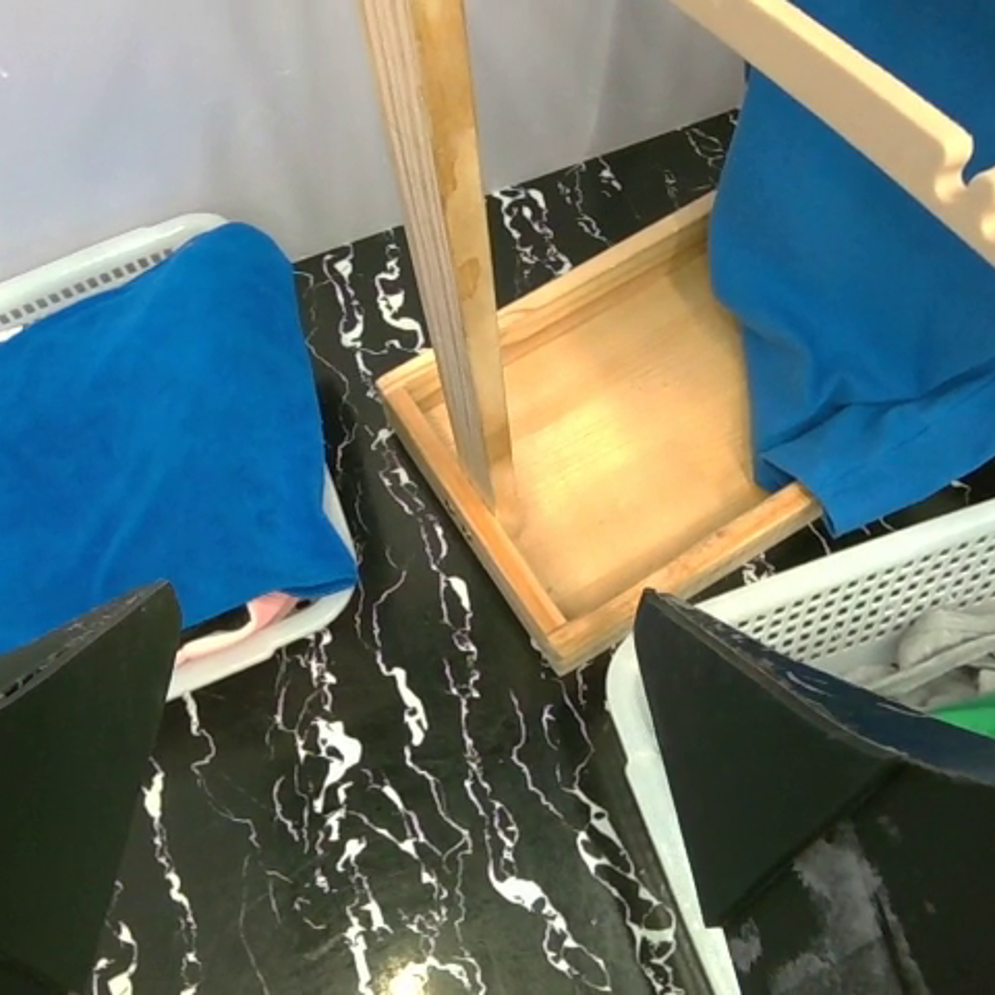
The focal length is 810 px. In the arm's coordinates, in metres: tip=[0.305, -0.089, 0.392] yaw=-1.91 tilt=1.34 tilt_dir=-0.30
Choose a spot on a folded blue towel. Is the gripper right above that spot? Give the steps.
Folded blue towel: at (104, 436)
Spot straight below the gripper: (501, 824)
Error right in the image: about -0.237 m
Error up in the image: about 0.217 m
Image right, in the arm's axes = (cos(yaw), sin(yaw)) = (cos(-1.91), sin(-1.91)) = (-0.333, -0.943)
Image up, in the arm's axes = (-sin(yaw), cos(yaw)) = (0.943, -0.333)
Move = error right * image right + error up * image up = -0.237 * (-0.333, -0.943) + 0.217 * (0.943, -0.333) = (0.284, 0.151) m
New position = tip + move = (0.305, -0.089) + (0.284, 0.151) = (0.589, 0.062) m
Distance to move = sqrt(0.284^2 + 0.151^2) = 0.322 m
Lined up (within 0.02 m)? 0.322 >= 0.02, so no
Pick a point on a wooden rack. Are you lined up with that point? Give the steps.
Wooden rack: at (444, 231)
Spot straight below the gripper: (501, 824)
Error right in the image: about 0.000 m
Error up in the image: about 0.170 m
Image right, in the arm's axes = (cos(yaw), sin(yaw)) = (cos(-1.91), sin(-1.91)) = (-0.333, -0.943)
Image up, in the arm's axes = (-sin(yaw), cos(yaw)) = (0.943, -0.333)
Move = error right * image right + error up * image up = 0.000 * (-0.333, -0.943) + 0.170 * (0.943, -0.333) = (0.160, -0.057) m
New position = tip + move = (0.305, -0.089) + (0.160, -0.057) = (0.465, -0.146) m
Distance to move = sqrt(0.160^2 + (-0.057)^2) = 0.170 m
Lined up (within 0.02 m)? 0.170 >= 0.02, so no
